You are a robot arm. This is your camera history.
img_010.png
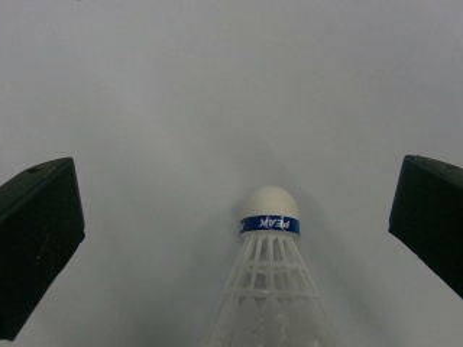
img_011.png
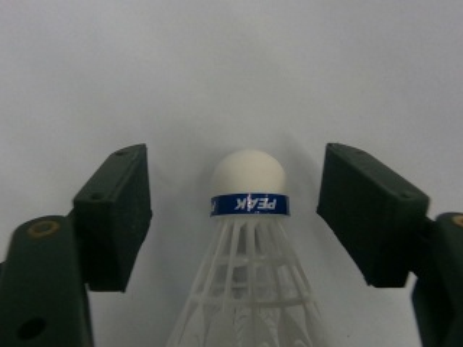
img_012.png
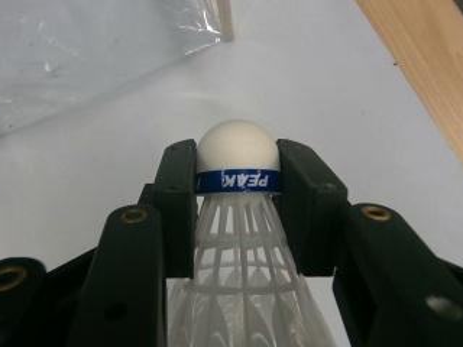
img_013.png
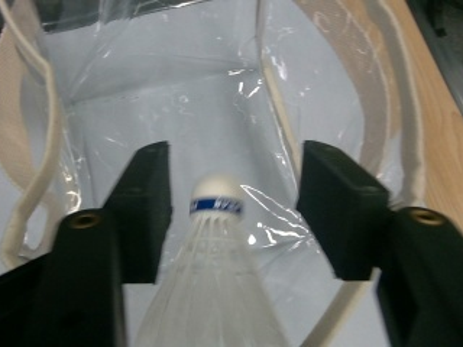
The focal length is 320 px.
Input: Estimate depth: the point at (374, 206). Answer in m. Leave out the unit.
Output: 0.080
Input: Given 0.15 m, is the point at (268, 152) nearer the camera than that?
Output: nope
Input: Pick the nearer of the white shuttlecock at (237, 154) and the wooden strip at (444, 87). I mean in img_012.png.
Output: white shuttlecock
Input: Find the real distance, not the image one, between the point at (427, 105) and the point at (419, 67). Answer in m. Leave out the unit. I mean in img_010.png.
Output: 0.020
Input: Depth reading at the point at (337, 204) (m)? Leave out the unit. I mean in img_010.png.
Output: 0.155
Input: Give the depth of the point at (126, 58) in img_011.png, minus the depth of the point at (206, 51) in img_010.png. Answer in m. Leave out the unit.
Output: -0.049
